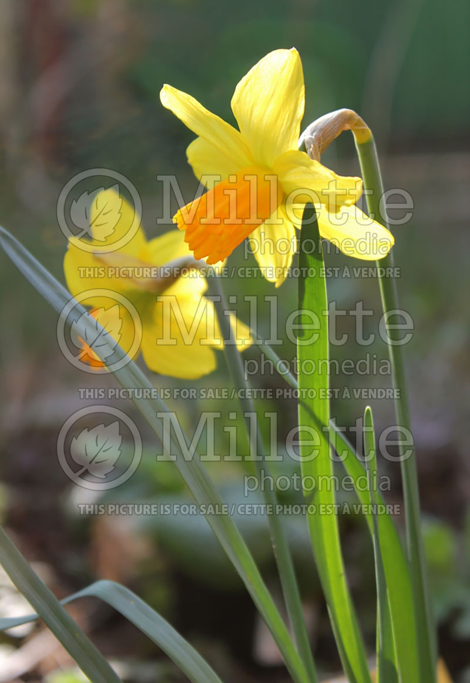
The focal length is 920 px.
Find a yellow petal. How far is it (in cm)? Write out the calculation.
Position in the image: (271, 105)
Edges: (261, 164), (279, 50)
Size in the image = √((279 − 261)² + (164 − 50)²) = 115 px
Physical size ≈ 3.0 cm
Distance from the camera = focal length × physical size ÷ size in the image = 920 × 3.0 ÷ 115 = 24.0 cm
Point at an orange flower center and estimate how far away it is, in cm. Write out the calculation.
Position in the image: (229, 212)
Edges: (189, 245), (275, 176)
Size in the image = √((275 − 189)² + (245 − 176)²) = 110 px
Physical size ≈ 2.9 cm
Distance from the camera = focal length × physical size ÷ size in the image = 920 × 2.9 ÷ 110 = 24.3 cm
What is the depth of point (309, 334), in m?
0.235
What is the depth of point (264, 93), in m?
0.238
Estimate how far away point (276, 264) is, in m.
0.260
